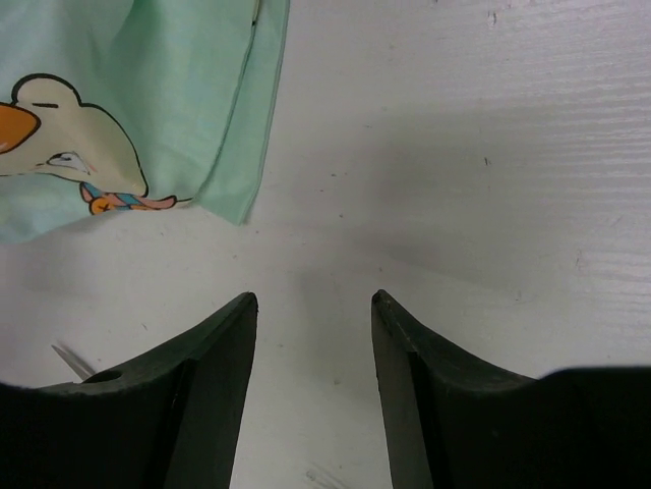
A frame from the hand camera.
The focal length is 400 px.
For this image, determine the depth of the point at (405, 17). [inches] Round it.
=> 5 inches
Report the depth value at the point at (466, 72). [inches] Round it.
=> 5 inches
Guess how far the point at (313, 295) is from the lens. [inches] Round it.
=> 7 inches
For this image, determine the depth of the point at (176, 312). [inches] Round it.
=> 9 inches
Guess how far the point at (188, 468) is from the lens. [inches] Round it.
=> 3 inches
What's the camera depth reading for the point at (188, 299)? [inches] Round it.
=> 9 inches
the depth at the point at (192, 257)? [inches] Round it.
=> 8 inches
